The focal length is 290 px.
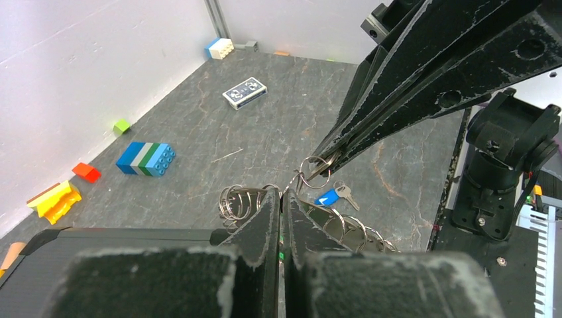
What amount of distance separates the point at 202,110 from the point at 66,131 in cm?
29.4

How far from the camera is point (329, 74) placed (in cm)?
70.4

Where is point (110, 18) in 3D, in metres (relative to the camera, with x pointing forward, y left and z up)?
(0.638, 0.394, 0.319)

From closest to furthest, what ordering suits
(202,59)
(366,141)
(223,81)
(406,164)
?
(366,141) → (406,164) → (223,81) → (202,59)

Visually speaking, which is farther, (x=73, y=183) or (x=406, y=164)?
(x=73, y=183)

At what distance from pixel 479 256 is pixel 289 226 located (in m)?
0.386

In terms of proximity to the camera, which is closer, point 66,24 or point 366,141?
point 366,141

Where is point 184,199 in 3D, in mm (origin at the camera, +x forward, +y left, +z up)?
(529, 187, -73)

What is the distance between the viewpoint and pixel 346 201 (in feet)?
1.518

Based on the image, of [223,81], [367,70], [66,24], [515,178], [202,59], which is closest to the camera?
[367,70]

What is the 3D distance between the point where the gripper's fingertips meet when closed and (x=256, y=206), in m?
0.027

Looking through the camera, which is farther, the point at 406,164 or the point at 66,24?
the point at 66,24

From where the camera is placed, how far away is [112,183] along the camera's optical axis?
0.593m

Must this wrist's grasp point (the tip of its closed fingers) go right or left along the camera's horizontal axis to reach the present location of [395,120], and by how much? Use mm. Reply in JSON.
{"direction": "right", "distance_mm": 56}

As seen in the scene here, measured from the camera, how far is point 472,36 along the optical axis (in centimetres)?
11.3

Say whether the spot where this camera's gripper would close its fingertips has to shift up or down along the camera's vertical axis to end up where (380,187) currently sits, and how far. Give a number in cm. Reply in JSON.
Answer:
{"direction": "down", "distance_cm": 2.6}

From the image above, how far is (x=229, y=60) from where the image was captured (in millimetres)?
841

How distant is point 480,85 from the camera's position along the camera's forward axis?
0.116 meters

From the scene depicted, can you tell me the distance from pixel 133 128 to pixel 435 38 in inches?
29.06

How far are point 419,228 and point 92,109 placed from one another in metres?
0.718

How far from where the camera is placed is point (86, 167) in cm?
60.4

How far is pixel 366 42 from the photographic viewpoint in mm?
704

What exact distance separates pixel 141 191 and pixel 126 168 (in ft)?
0.215

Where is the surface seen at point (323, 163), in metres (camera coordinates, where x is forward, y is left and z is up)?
(0.165, -0.022, -0.002)

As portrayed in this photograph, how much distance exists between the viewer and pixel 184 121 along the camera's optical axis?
68.8 centimetres

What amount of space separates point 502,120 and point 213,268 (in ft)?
1.332

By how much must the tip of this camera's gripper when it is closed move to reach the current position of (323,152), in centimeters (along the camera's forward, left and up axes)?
(1.5, -2.4, 2.3)
